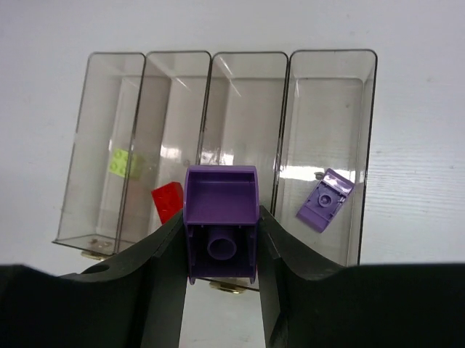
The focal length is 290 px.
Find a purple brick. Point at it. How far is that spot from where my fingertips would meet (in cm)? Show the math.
Where the fingertips would meet: at (223, 213), depth: about 14.9 cm
Purple brick: at (323, 203), depth: about 29.2 cm
Ahead = object depth - fingertip depth = 29.2 - 14.9 = 14.3 cm
Right of the fingertips: about 9.7 cm
Down from the fingertips: about 0.9 cm
Distance = sqrt(ahead^2 + right^2 + down^2) = sqrt(14.3^2 + 9.7^2 + 0.9^2) = 17.3 cm
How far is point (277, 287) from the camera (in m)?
0.069
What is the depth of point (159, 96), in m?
0.348
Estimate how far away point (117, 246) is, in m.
0.305
